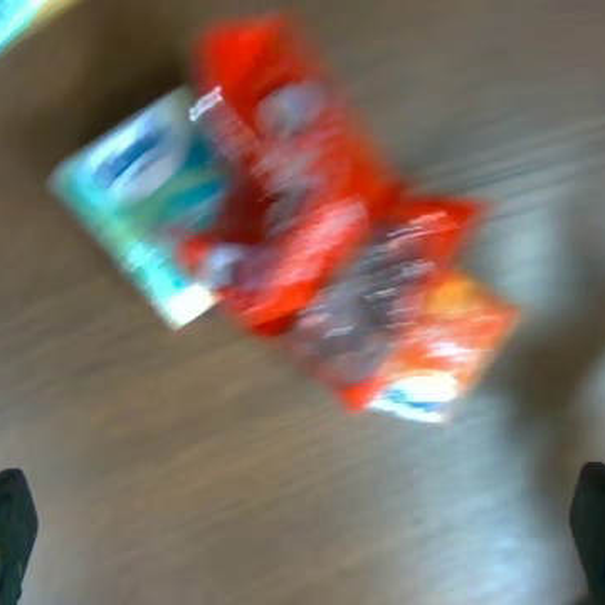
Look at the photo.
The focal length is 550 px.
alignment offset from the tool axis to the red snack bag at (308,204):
right by 0.1 centimetres, up by 2.5 centimetres
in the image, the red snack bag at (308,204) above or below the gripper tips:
above
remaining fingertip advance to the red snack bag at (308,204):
9.6 centimetres
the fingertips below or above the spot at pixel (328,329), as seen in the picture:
below
